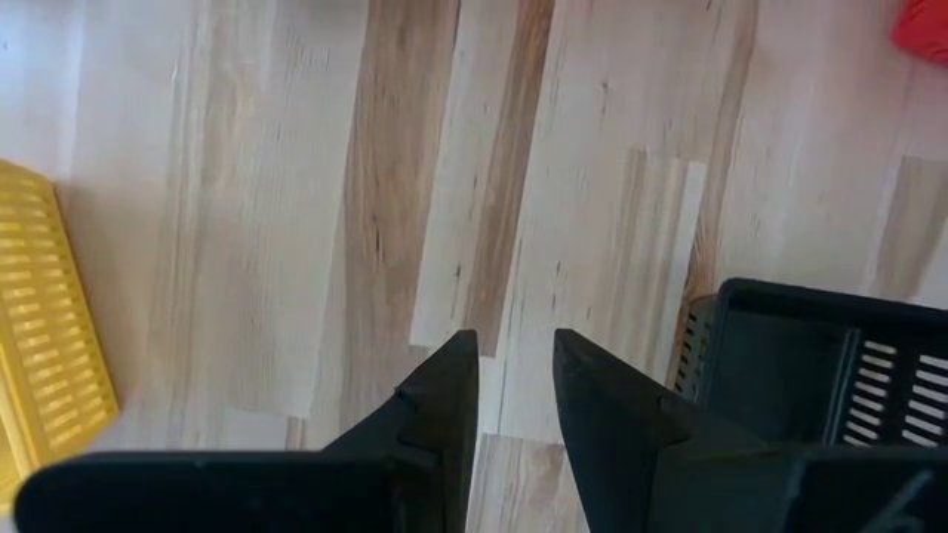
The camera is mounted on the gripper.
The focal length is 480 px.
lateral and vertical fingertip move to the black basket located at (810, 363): 6.2 inches to the right, 2.8 inches down
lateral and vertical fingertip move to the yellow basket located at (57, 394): 7.5 inches to the left, 2.5 inches down
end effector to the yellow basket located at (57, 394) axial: 3.0 inches
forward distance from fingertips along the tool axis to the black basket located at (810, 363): 4.5 inches
